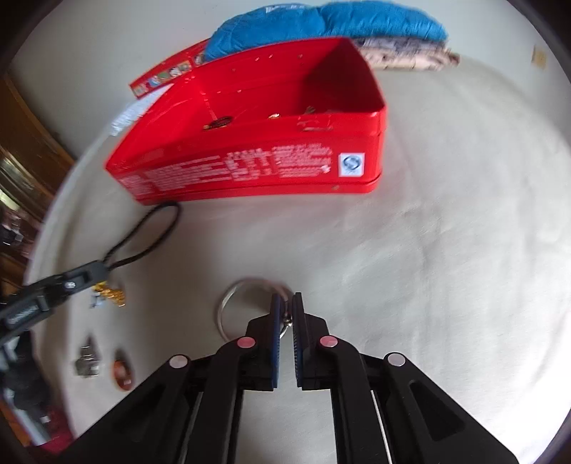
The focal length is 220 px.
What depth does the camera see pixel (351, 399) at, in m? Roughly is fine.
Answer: Approximately 0.05 meters.
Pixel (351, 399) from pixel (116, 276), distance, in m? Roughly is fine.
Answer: approx 0.23 meters
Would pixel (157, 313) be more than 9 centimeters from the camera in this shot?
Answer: Yes
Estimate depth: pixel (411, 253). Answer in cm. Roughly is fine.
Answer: About 12 centimeters from the camera.
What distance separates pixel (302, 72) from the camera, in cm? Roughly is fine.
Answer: Approximately 25 centimeters.
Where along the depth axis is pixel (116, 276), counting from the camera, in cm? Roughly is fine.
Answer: About 17 centimeters.
